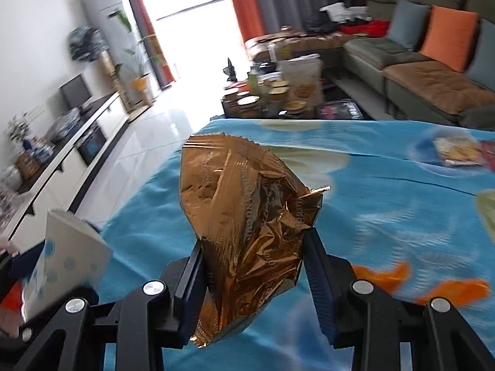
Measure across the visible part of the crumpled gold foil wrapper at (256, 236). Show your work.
True span ≈ 7.1 cm
Endpoints: (249, 140), (262, 310)
Span in the image = √((262 − 249)² + (310 − 140)²) = 170 px
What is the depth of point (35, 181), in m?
1.387
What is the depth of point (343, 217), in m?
0.256
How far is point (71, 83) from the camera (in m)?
2.285
